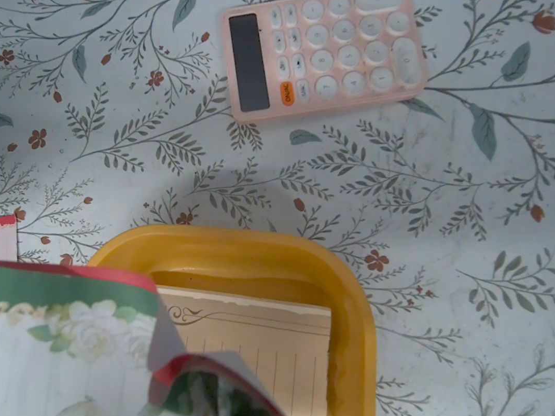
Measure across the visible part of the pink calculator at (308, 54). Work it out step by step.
Physical size ≈ 14.1 cm
Edge pixels: (228, 68), (419, 37)
Apparent size = √((419 − 228)² + (68 − 37)²) = 193 px
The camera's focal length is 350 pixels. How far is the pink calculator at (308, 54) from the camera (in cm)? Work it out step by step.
Depth = focal length × physical size / apparent size = 350 × 14.1 / 193 = 25.6 cm
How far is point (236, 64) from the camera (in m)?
0.262
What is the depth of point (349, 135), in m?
0.260
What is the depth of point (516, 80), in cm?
25.2
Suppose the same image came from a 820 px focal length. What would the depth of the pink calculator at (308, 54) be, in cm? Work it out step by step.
Depth = focal length × physical size / apparent size = 820 × 14.1 / 193 = 59.9 cm
